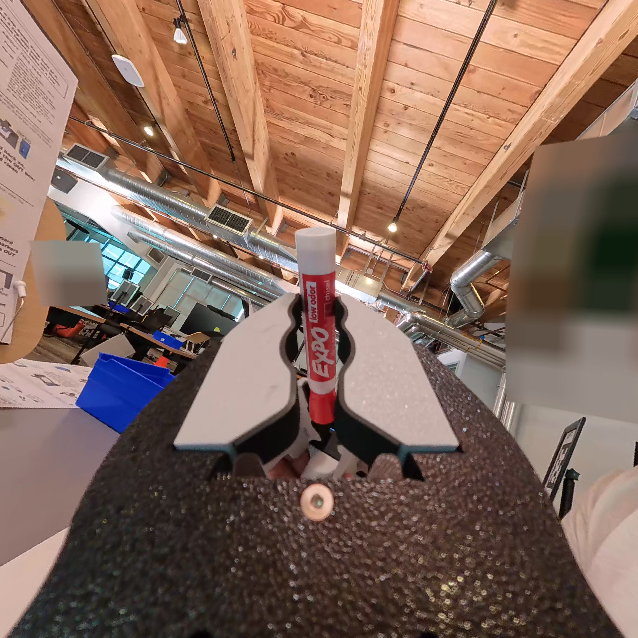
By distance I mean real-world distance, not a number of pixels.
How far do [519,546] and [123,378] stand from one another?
0.60m

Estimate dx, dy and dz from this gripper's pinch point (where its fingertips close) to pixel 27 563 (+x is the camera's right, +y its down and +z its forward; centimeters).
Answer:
(-22.2, 19.7, 6.1)

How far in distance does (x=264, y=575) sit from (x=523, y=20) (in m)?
2.70

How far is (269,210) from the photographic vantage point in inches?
159.42

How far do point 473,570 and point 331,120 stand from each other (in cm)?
332.7

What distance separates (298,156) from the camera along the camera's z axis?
3.28 m

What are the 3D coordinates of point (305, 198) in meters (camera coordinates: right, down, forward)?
(-0.198, -1.777, 3.938)

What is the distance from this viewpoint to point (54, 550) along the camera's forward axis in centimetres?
22.2

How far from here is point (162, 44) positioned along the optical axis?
2791 millimetres

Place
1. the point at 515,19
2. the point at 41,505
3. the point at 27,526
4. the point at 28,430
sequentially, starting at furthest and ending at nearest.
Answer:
the point at 515,19 > the point at 28,430 > the point at 41,505 > the point at 27,526

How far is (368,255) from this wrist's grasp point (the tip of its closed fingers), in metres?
4.60

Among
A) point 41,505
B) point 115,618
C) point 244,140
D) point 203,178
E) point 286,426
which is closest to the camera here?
point 115,618

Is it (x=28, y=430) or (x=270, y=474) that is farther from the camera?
(x=28, y=430)

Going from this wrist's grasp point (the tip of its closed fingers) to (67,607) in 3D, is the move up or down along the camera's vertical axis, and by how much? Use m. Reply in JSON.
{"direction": "down", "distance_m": 0.052}

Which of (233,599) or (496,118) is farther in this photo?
(496,118)

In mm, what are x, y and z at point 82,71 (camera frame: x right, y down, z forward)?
(-2941, -3073, 3325)

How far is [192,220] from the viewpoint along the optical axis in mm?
4345

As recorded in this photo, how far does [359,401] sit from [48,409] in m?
0.60

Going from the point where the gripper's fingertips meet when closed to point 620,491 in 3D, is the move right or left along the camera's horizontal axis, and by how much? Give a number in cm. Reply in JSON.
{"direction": "right", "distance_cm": 33.1}

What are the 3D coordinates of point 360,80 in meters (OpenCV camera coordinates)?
(0.297, -1.710, 1.923)

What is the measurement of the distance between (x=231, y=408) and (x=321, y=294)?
0.234ft

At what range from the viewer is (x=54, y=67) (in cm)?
39.1

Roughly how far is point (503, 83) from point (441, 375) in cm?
276.8

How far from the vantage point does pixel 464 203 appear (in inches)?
103.33

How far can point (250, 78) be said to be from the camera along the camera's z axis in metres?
2.55

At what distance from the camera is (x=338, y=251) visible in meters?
4.17

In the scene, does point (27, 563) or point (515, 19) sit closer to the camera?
point (27, 563)
